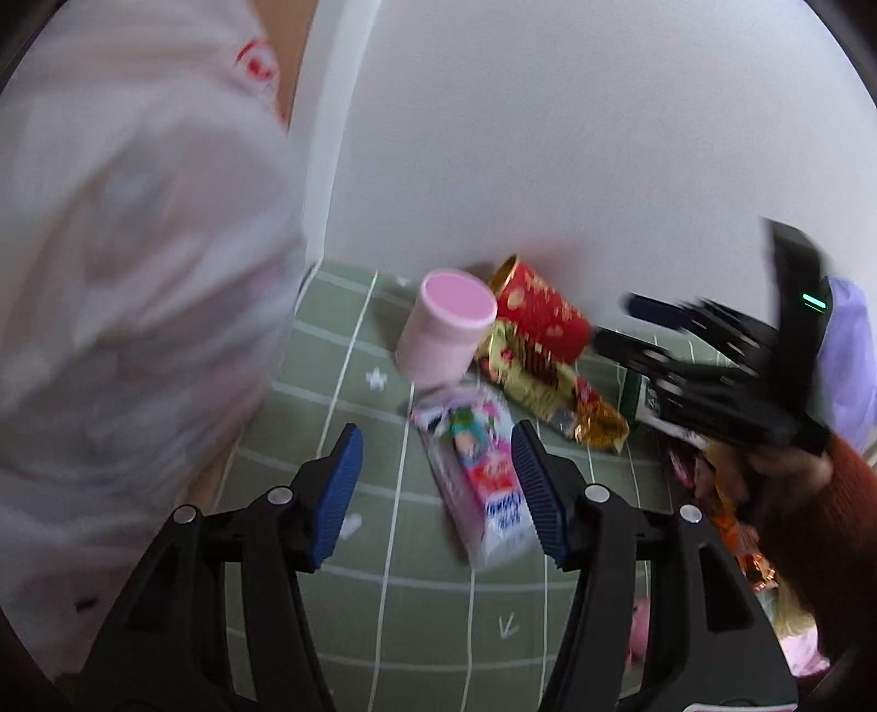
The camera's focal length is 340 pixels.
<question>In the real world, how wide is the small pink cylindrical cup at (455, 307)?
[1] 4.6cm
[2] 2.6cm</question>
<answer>1</answer>
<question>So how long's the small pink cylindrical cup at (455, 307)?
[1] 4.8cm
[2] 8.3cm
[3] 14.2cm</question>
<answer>2</answer>
